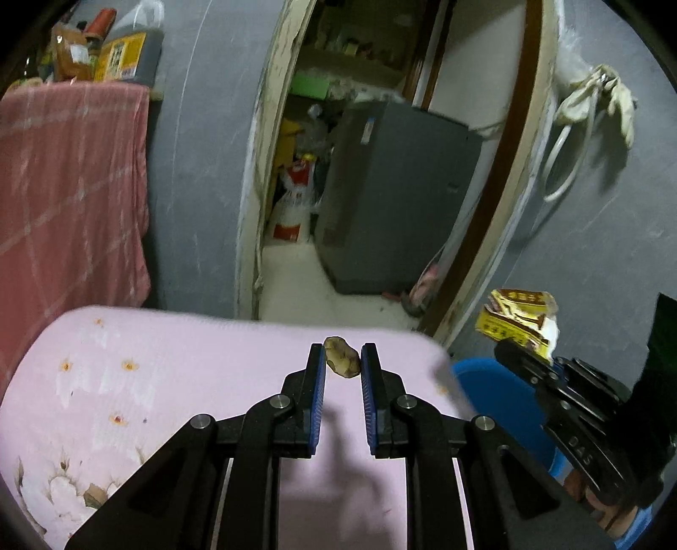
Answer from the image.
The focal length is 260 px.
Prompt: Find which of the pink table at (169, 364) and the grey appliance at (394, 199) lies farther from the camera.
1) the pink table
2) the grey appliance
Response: 2

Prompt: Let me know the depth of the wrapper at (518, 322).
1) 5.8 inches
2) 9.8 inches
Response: 1

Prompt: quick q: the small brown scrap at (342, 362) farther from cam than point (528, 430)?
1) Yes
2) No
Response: 2

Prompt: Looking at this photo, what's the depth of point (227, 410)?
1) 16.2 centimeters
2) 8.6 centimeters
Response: 1

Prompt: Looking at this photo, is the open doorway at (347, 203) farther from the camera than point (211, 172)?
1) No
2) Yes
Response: 2

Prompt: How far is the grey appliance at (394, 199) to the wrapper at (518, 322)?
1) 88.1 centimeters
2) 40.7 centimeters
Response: 1

